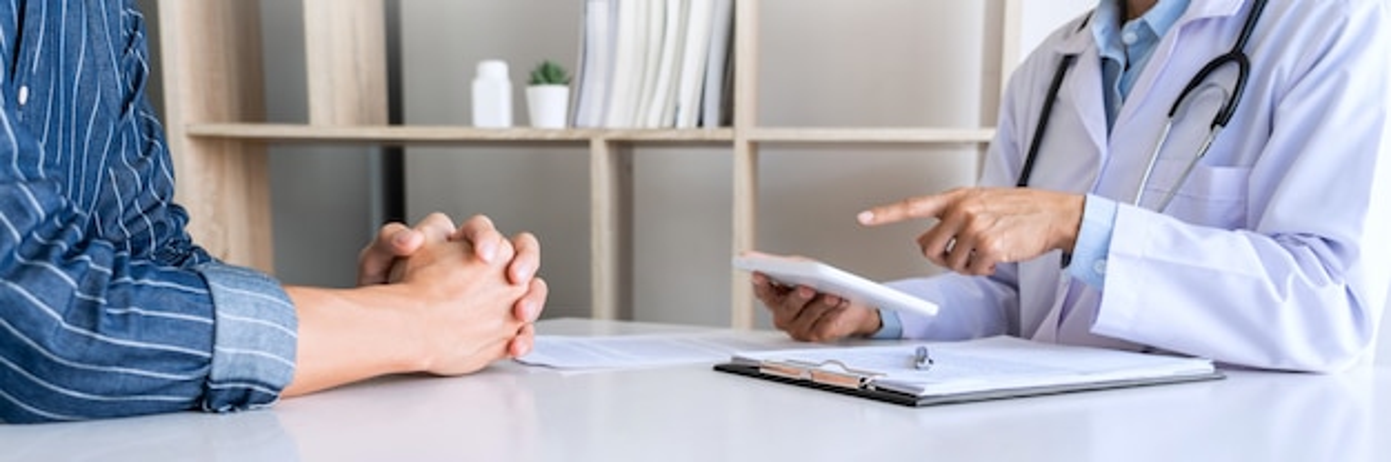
> Between the digital tablet at [832, 283] and the shelf at [587, 136], which is at greater depth?
the shelf
> How far off is the clipboard at [967, 387] from whoever took this picture, in mm? No need to be exact. Spell it out.
one thousand eight millimetres
> Give me the depth of the point at [43, 254]. (in mm) No need to be exact. Spell it out.
nine hundred eighteen millimetres
> what depth is the point at [1329, 285] at
(in mm) No need to be exact. Spell it out.
one thousand one hundred forty-six millimetres
> Let me know the depth of the point at [1338, 61]. (in mm) No need to be exact. Spell it out.
one thousand one hundred ninety-nine millimetres
